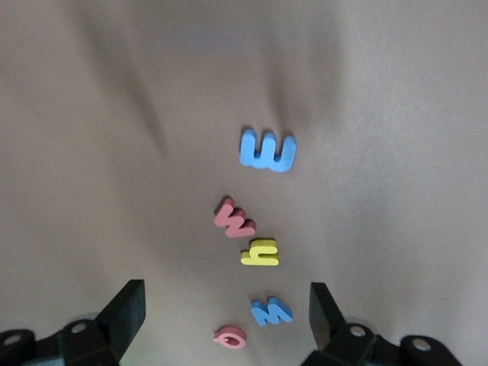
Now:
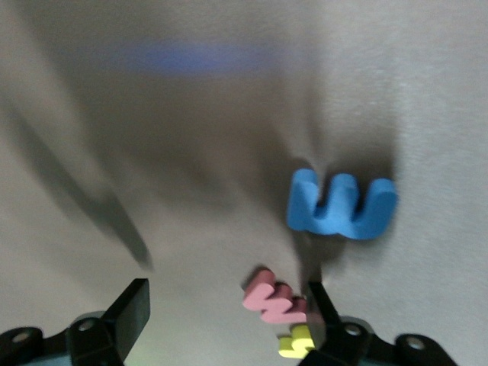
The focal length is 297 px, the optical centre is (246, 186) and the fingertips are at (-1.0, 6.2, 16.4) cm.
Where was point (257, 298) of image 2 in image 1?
[223, 216]
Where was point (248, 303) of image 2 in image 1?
[217, 220]
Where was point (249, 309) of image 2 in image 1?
[218, 226]
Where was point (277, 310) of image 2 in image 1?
[235, 226]
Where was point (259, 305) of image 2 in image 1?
[224, 222]
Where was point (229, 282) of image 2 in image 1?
[206, 208]
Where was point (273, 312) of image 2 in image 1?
[233, 227]
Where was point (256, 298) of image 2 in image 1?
[222, 216]
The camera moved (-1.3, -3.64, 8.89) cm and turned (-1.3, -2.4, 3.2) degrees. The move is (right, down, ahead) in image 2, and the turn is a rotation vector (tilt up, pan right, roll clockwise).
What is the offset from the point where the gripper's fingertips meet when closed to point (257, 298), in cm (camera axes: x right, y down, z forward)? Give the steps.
In image 1: (223, 216)
Lens distortion: small
With the camera's turn undone = (223, 216) rotated by (1.3, 2.4, -3.2) degrees = (237, 210)
Shift in y = 210 - 298 = -88 px
Pixels from centre = 210 - 186 = 24 px
Depth = (focal length * move down - pixels from centre * move ahead) / shift = (297 * (-3.64) - 24 * 8.89) / (-88) = (-1081.08 - 213.36) / (-88) = -1294.44 / (-88) = 14.7 cm
Right of the camera = (x - centre x) * depth / focal length = (257 - 246) * 14.7 / 297 = 0.5 cm
Down from the camera = (y - centre y) * depth / focal length = (298 - 186) * 14.7 / 297 = 5.5 cm
Offset = (right, down, depth) - fingertips = (0.5, 5.5, 14.7) - (-1.0, 6.2, 16.4) = (1.5, -0.7, -1.7) cm
If I closed now, would that point be between the fingertips? yes
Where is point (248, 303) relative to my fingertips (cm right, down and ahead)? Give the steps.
In image 1: (217, 220)
Lens distortion: small
With the camera's turn undone = (217, 220) rotated by (1.3, 2.4, -3.2) degrees = (231, 214)
Shift in y = 214 - 303 = -89 px
Pixels from centre = 214 - 186 = 28 px
Depth = (focal length * move down - pixels from centre * move ahead) / shift = (297 * (-3.64) - 28 * 8.89) / (-89) = (-1081.08 - 248.92) / (-89) = -1330 / (-89) = 14.9 cm
Right of the camera = (x - centre x) * depth / focal length = (248 - 246) * 14.9 / 297 = 0.1 cm
Down from the camera = (y - centre y) * depth / focal length = (303 - 186) * 14.9 / 297 = 5.9 cm
Offset = (right, down, depth) - fingertips = (0.1, 5.9, 14.9) - (-1.0, 6.2, 16.4) = (1.1, -0.3, -1.5) cm
If I closed now, would that point be between the fingertips? yes
